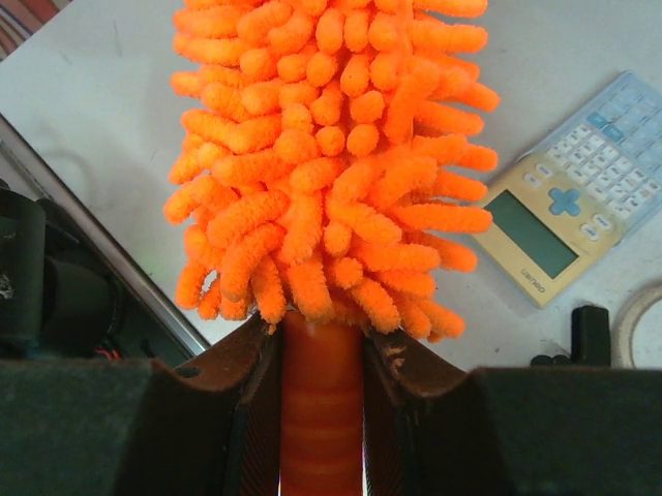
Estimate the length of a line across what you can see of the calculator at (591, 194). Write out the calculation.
Real size ~ 7.9 cm
Endpoints: (544, 139), (626, 236)
Size in pixels = sqrt((626 - 544)**2 + (236 - 139)**2) = 127 px
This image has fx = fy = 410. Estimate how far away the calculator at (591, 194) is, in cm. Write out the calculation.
Distance from the camera = focal length * real size / size in pixels = 410 * 7.9 / 127 = 25.5 cm
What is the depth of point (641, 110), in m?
0.267
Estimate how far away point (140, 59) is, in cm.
35.1
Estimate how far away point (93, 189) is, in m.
0.320
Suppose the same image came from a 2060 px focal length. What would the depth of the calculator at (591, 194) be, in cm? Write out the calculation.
Distance from the camera = focal length * real size / size in pixels = 2060 * 7.9 / 127 = 128.1 cm
